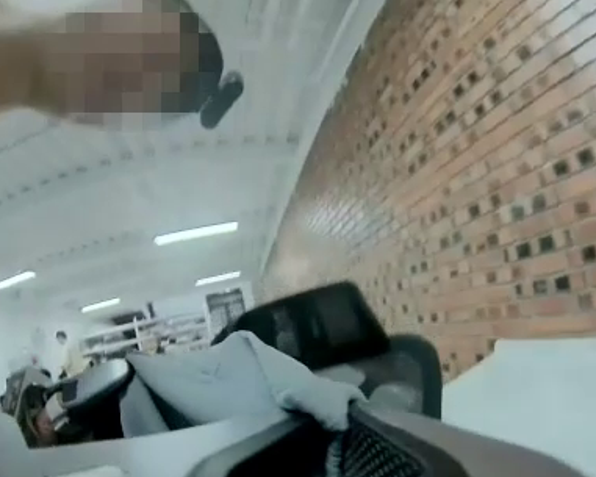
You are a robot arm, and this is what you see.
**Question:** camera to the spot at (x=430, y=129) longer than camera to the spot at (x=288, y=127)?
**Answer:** No.

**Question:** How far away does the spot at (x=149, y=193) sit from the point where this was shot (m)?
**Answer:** 2.763 m.

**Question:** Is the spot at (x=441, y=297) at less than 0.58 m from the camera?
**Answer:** No.

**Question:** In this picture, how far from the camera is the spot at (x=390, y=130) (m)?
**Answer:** 1.108 m.

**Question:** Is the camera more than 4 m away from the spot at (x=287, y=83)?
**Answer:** No.

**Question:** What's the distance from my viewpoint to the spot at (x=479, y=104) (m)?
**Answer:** 0.635 m.

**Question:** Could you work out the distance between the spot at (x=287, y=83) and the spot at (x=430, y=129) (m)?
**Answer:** 1.506 m.

